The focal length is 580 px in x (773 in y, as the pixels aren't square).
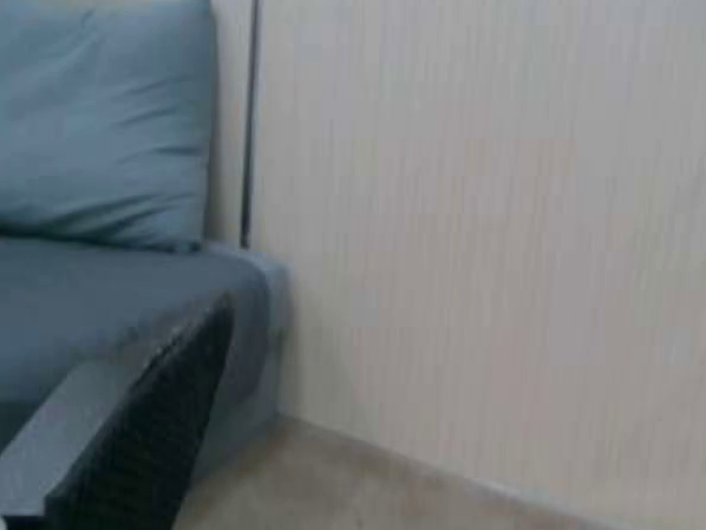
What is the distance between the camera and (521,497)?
117.4cm

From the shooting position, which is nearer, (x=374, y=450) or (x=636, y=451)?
(x=636, y=451)

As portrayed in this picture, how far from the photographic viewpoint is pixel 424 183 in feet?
3.849

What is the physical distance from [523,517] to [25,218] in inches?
41.21

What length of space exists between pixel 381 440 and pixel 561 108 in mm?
668

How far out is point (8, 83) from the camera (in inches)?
48.54

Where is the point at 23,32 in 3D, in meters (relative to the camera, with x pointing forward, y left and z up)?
(1.267, 0.651, 0.347)

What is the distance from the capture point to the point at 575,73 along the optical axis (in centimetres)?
100.9

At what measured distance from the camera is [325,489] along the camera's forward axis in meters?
1.138

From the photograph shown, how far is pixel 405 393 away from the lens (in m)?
1.262

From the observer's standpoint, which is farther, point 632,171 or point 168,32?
point 168,32

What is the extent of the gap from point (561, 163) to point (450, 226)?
24.0 cm

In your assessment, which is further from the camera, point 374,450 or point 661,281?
point 374,450

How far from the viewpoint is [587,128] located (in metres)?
1.013

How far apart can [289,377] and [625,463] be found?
76.2cm

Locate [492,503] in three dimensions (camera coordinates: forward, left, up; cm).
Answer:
(114.7, -28.8, -37.0)

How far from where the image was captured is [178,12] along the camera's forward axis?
130.6 centimetres

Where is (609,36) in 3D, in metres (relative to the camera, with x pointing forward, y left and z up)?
(0.975, -0.452, 0.305)

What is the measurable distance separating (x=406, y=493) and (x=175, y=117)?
0.756 meters

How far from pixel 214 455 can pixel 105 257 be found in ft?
1.108

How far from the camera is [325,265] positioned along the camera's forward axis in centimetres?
130.6
